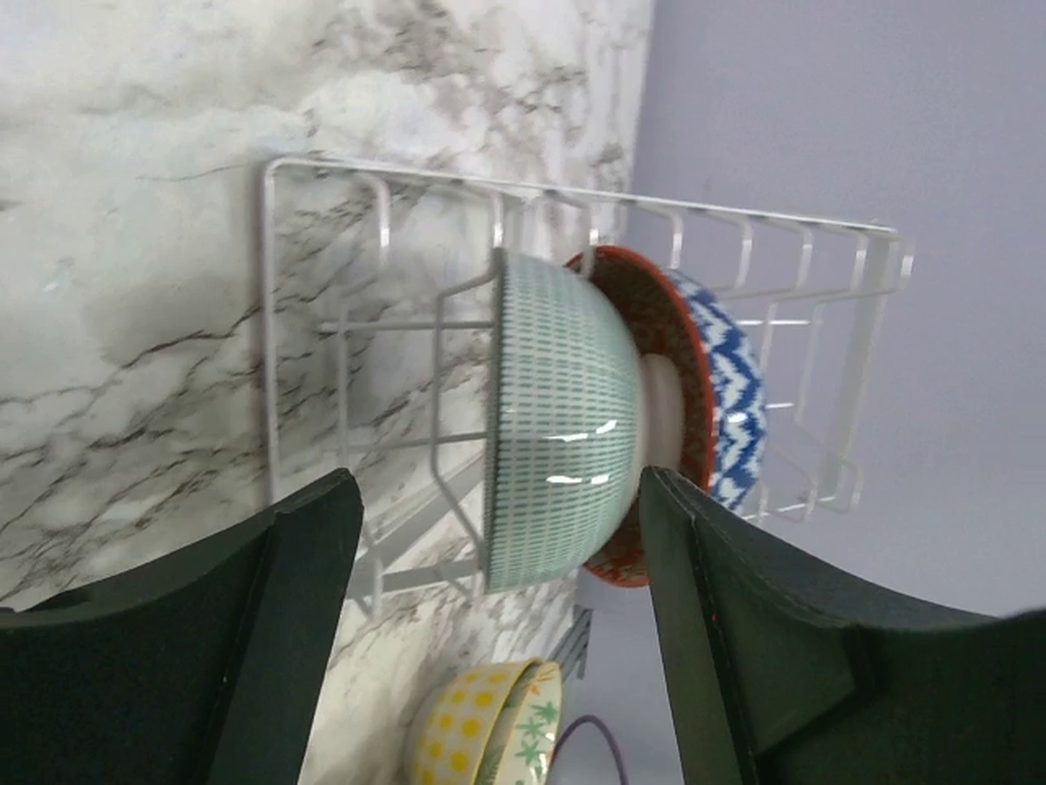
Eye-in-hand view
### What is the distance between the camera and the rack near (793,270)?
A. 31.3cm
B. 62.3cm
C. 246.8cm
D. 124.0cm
B. 62.3cm

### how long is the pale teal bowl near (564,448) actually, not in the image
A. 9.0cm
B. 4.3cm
A. 9.0cm

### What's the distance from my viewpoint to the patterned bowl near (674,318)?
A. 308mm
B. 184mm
B. 184mm

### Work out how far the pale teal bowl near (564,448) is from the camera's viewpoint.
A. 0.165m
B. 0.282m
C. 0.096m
A. 0.165m

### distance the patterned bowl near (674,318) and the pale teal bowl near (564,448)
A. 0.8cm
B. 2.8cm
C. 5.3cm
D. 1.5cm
C. 5.3cm

